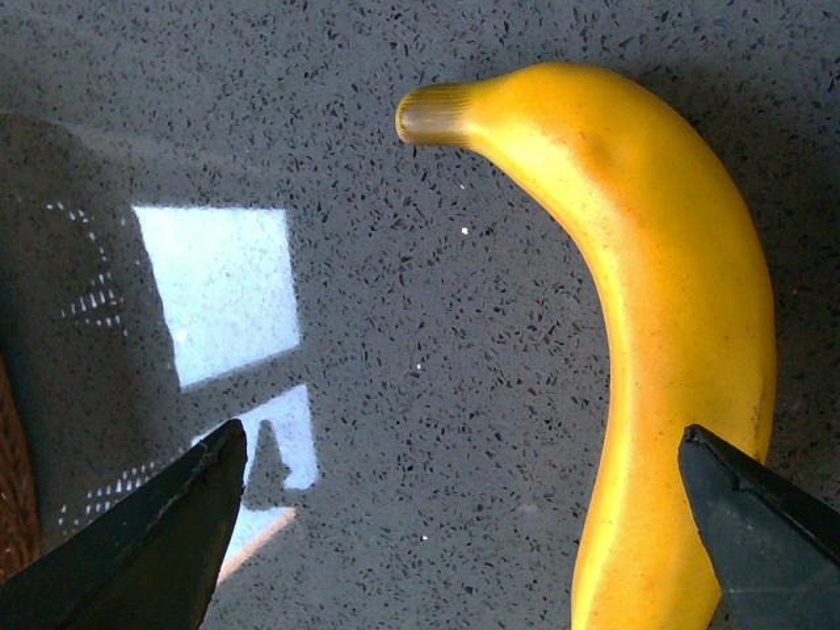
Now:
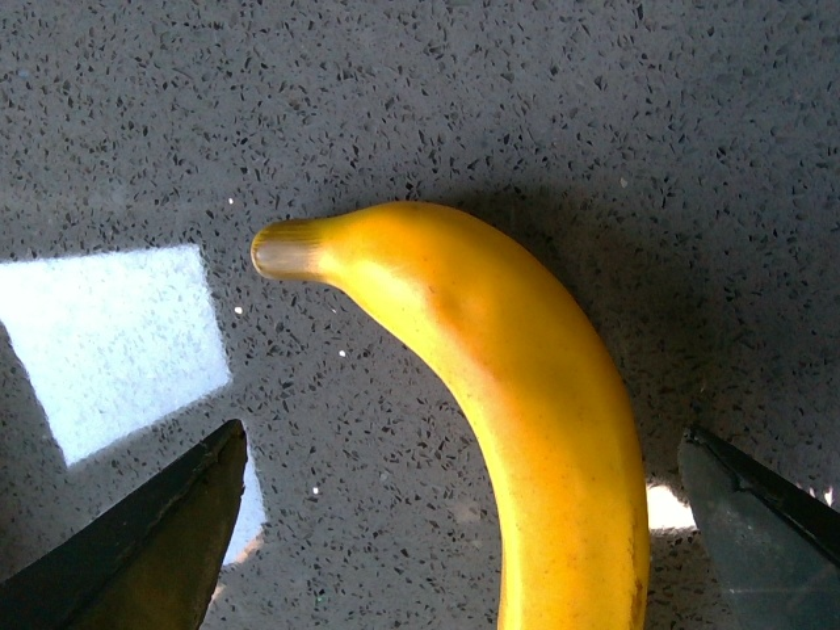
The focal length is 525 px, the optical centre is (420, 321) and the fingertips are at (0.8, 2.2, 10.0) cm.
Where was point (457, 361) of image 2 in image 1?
[599, 209]
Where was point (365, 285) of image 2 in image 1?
[510, 140]
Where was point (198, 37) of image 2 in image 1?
out of view
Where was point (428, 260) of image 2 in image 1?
[582, 107]
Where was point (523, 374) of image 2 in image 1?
[667, 222]
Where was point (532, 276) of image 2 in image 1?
[687, 129]
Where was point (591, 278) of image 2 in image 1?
[735, 165]
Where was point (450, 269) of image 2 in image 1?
[604, 116]
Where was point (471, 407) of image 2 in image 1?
[605, 260]
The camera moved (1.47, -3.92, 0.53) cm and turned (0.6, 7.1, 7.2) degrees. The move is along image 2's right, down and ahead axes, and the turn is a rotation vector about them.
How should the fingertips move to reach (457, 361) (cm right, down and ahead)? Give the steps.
In image 1: (599, 209)
Lens distortion: small
Corrected for the turn = (599, 209) rotated by (-0.6, -7.1, -7.2) degrees = (514, 201)
Disparity in y = 201 - 361 = -160 px
Pixels from centre = 201 - 321 = -120 px
Depth = (focal length × move down - pixels from centre × move ahead) / disparity = (525 × (-3.92) - (-120) × 0.53) / (-160) = (-2058 - (-63.6)) / (-160) = -1994.4 / (-160) = 12.5 cm
Right of the camera = (x - centre x) × depth / focal length = (457 - 420) × 12.5 / 525 = 0.9 cm
Down from the camera = (y - centre y) × depth / focal length = (361 - 321) × 12.5 / 525 = 1.0 cm
Offset = (right, down, depth) - fingertips = (0.9, 1.0, 12.5) - (0.8, 2.2, 10.0) = (0.1, -1.2, 2.5) cm
Between the fingers? no
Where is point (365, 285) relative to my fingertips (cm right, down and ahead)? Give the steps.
In image 1: (510, 140)
Lens distortion: small
Corrected for the turn = (510, 140) rotated by (-0.6, -7.1, -7.2) degrees = (421, 142)
Disparity in y = 142 - 285 = -143 px
Pixels from centre = 142 - 321 = -179 px
Depth = (focal length × move down - pixels from centre × move ahead) / disparity = (525 × (-3.92) - (-179) × 0.53) / (-143) = (-2058 - (-94.87)) / (-143) = -1963.13 / (-143) = 13.7 cm
Right of the camera = (x - centre x) × depth / focal length = (365 - 420) × 13.7 / 525 = -1.4 cm
Down from the camera = (y - centre y) × depth / focal length = (285 - 321) × 13.7 / 525 = -0.9 cm
Offset = (right, down, depth) - fingertips = (-1.4, -0.9, 13.7) - (0.8, 2.2, 10.0) = (-2.2, -3.1, 3.7) cm
Between the fingers? no
